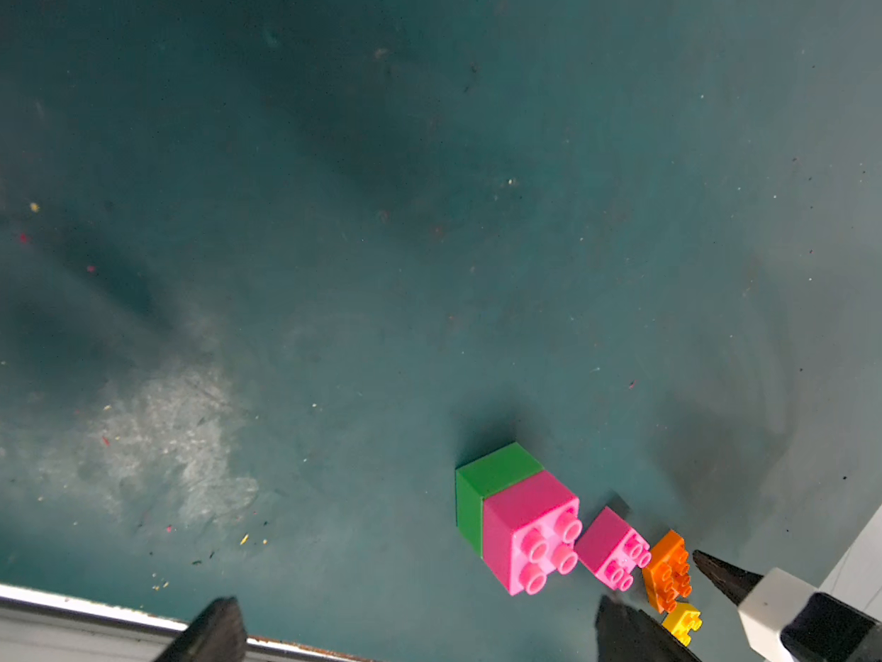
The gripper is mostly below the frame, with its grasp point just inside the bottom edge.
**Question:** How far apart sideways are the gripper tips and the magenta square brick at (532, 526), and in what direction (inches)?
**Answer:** 1.5 in right, approximately.

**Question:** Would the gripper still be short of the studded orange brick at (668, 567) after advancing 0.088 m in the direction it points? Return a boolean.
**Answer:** True

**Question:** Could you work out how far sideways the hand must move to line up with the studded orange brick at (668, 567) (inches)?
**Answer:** Probably 6.5 in right.

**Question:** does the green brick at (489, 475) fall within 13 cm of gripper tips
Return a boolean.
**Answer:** True

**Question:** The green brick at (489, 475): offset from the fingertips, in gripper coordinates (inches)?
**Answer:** Shift 1.0 in right, 1.5 in down and 3.5 in forward.

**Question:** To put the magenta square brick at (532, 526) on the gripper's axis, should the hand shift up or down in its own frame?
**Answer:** Move down.

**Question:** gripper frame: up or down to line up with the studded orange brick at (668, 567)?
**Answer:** Move the gripper down.

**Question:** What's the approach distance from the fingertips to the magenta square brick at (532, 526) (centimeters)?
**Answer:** About 6.6 cm.

